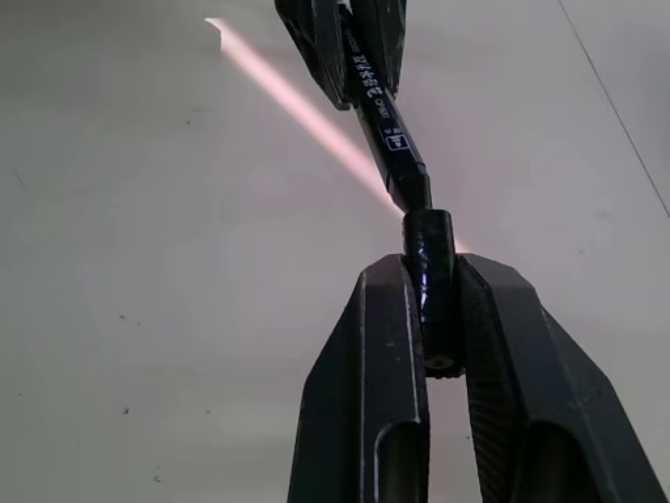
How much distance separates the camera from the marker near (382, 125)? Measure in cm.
about 14.0 cm
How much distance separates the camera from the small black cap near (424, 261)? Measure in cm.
about 10.1 cm
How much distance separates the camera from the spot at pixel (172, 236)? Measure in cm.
about 18.9 cm
